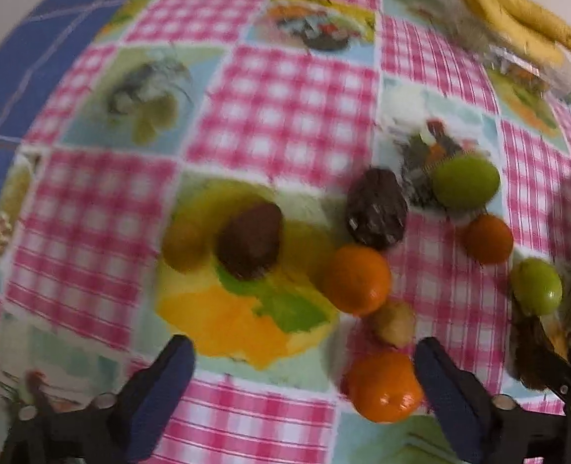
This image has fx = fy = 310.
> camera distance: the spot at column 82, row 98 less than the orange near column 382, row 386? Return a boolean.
False
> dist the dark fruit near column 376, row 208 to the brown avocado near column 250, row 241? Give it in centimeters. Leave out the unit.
6.9
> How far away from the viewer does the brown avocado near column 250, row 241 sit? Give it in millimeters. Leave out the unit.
150
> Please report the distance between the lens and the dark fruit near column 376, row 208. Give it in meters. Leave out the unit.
0.158
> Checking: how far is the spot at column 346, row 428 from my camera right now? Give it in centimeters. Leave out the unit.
14.7
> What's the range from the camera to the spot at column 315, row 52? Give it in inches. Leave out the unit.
9.1
